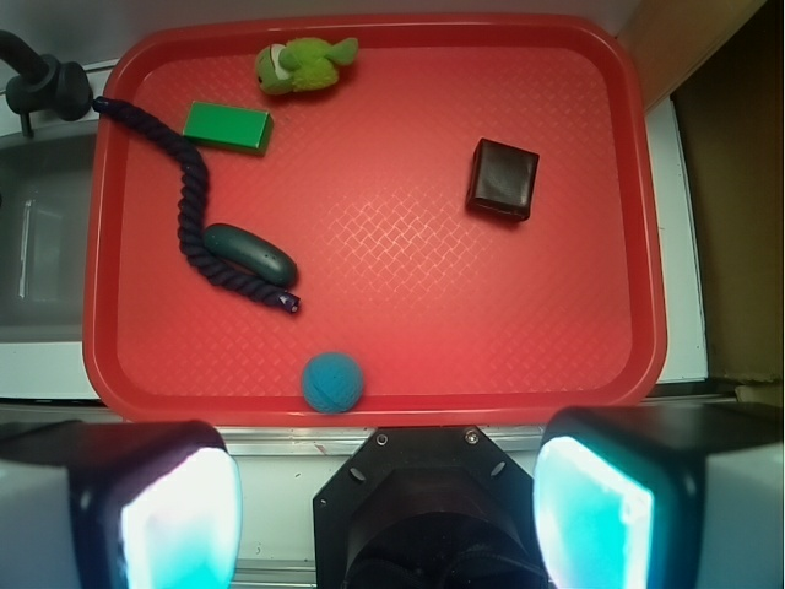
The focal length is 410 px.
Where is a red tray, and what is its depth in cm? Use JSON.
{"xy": [613, 246], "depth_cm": 29.0}
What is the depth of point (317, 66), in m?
0.291
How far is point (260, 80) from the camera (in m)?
0.301
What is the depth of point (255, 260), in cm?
28.0
